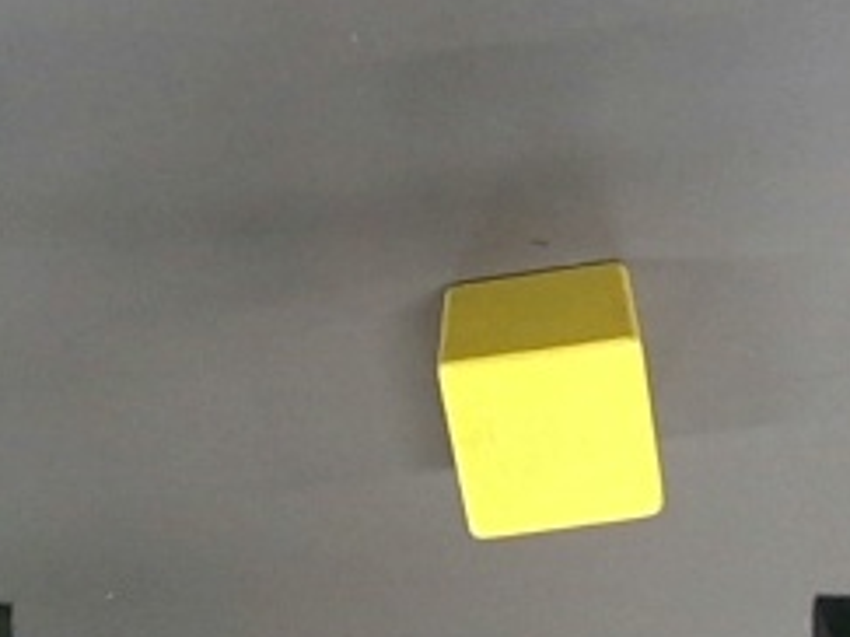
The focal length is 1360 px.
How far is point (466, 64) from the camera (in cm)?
35.3
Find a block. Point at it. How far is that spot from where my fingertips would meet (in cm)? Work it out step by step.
Where the fingertips would meet: at (416, 624), depth ≈ 16.4 cm
Block: at (550, 400), depth ≈ 32.7 cm
Ahead = object depth − fingertip depth = 32.7 − 16.4 = 16.3 cm
Right of the fingertips ≈ 2.2 cm
Down from the fingertips ≈ 0.5 cm
Distance = √(ahead² + right² + down²) = √(16.3² + 2.2² + 0.5²) = 16.5 cm
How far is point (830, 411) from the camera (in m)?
0.38
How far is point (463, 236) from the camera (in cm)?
36.8
